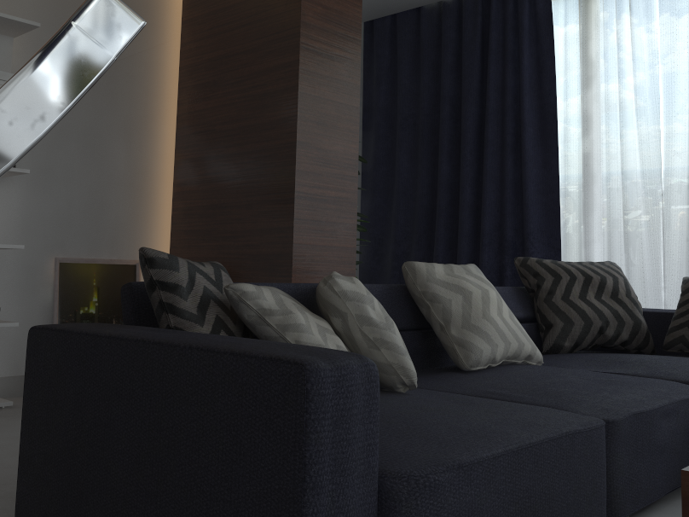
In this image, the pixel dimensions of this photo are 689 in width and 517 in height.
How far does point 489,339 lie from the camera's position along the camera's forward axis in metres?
2.64

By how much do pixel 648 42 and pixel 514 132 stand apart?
0.96 m

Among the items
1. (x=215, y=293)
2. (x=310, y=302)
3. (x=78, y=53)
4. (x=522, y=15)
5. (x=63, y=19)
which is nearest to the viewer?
(x=78, y=53)

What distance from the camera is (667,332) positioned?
10.8 ft

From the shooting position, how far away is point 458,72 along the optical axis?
16.6 ft

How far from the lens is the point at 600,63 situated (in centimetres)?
443

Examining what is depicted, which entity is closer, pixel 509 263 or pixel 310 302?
pixel 310 302

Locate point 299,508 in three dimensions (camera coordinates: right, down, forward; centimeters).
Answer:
(-7, 39, 123)

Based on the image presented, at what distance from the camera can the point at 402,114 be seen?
5304mm

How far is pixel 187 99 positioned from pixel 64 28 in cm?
433

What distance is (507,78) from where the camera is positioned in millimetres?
4730

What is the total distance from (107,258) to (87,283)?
0.60ft

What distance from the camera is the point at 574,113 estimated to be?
453 centimetres

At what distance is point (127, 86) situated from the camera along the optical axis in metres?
4.32

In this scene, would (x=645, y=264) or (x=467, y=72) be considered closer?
(x=645, y=264)

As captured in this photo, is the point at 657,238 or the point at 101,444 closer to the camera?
the point at 101,444

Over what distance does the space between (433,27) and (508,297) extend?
2.53 m

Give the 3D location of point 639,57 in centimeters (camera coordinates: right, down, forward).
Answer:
(171, -116, 423)

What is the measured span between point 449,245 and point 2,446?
305 cm

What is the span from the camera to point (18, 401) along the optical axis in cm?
376

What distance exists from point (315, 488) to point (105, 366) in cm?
64

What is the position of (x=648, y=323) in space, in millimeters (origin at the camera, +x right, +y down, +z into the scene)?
(1429, 306, 3527)

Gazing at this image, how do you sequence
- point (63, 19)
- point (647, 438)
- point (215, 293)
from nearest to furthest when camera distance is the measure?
point (215, 293), point (647, 438), point (63, 19)
